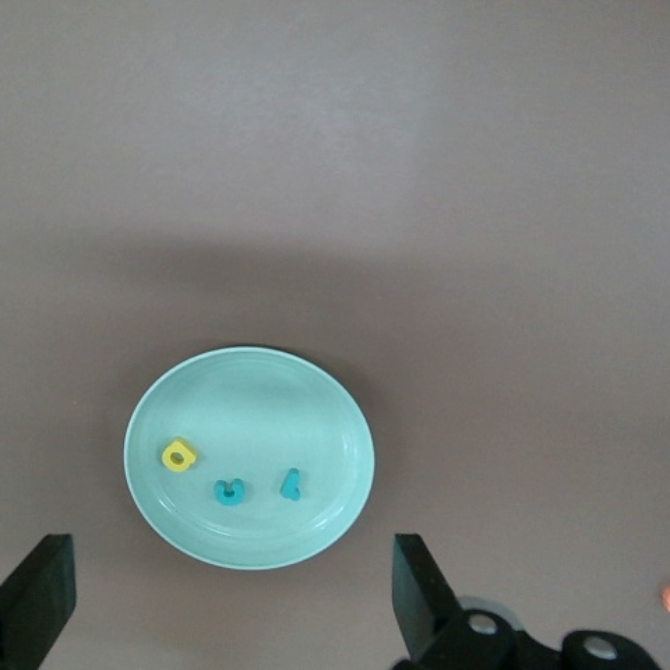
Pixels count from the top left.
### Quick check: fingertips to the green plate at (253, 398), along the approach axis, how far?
270 mm

